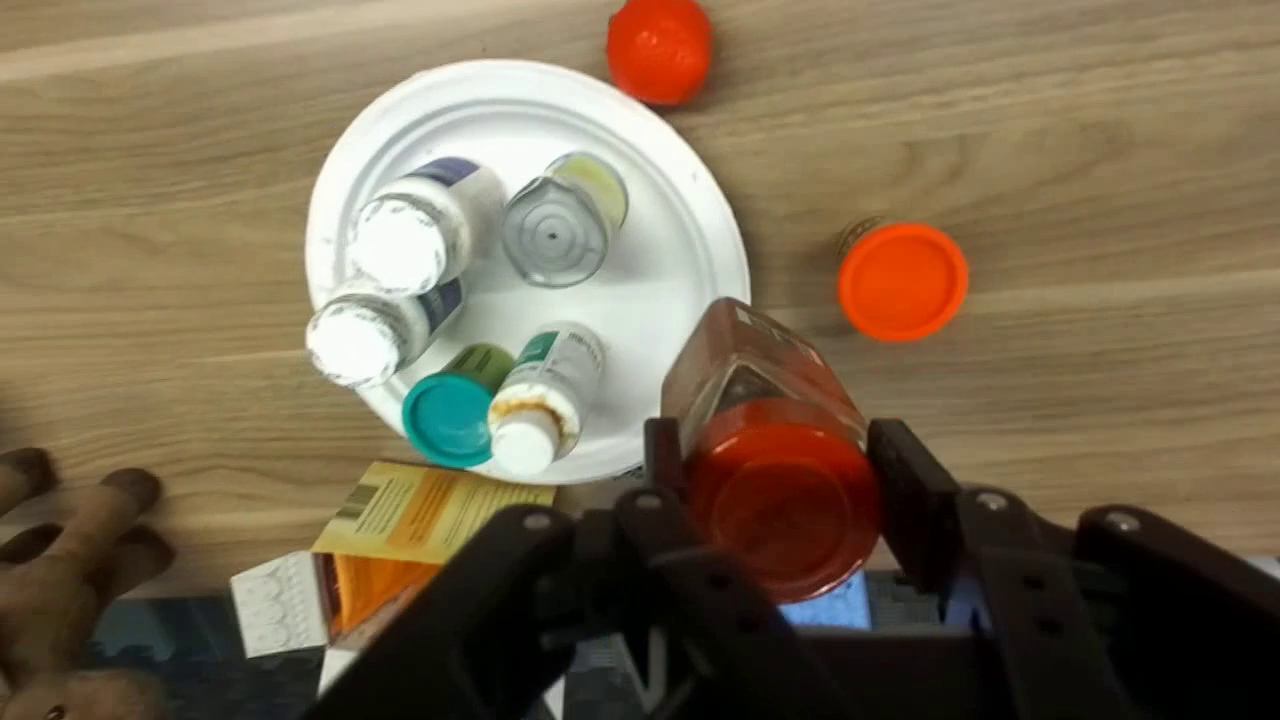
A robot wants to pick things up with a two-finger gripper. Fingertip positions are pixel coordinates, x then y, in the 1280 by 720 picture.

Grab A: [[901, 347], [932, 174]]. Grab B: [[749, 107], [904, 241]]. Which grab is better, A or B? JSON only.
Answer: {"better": "A", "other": "finger_hits_object"}

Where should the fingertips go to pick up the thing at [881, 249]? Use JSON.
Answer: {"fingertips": [[818, 311], [962, 216]]}

